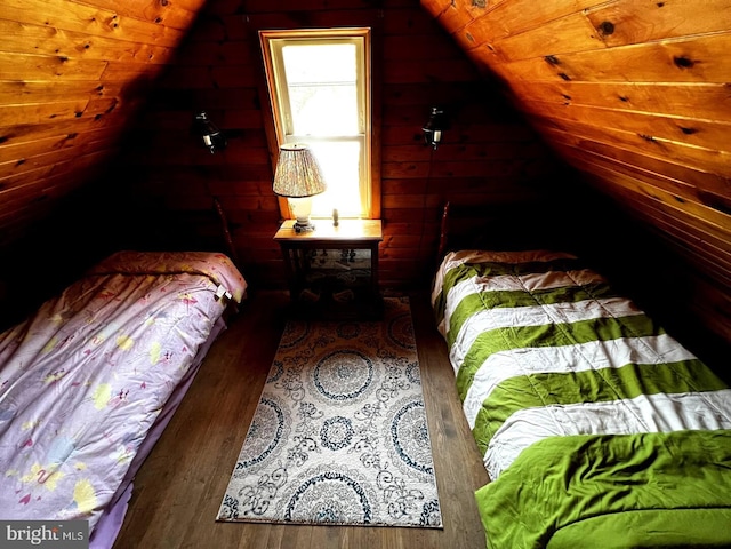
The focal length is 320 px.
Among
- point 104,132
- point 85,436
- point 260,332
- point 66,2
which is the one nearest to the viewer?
point 66,2

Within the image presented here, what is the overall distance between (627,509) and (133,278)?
105 inches

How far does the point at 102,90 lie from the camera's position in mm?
1568

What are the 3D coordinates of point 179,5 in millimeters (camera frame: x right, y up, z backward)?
(-910, 1319, -1581)

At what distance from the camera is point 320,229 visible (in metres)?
2.29

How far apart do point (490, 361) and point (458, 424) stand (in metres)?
0.51

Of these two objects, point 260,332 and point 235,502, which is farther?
point 260,332

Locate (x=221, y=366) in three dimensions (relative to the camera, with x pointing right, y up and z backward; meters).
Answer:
(-0.97, -0.61, -2.16)

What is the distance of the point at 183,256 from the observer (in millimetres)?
2312

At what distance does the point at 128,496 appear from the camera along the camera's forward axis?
1.47 meters

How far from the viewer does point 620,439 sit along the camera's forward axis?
1.10m

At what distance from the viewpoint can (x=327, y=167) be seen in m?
2.38

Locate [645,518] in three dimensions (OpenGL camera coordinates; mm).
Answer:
(788, -685, -906)

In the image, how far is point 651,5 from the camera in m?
0.69

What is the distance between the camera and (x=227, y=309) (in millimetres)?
2486

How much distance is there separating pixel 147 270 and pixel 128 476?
124 centimetres

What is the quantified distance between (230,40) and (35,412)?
211cm

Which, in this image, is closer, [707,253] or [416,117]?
[707,253]

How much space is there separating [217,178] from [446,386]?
7.00 ft

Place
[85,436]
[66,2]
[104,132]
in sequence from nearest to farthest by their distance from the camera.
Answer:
[66,2]
[85,436]
[104,132]

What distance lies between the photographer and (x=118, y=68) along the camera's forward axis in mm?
1542

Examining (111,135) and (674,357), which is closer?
(674,357)

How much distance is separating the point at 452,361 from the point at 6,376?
2.18 metres
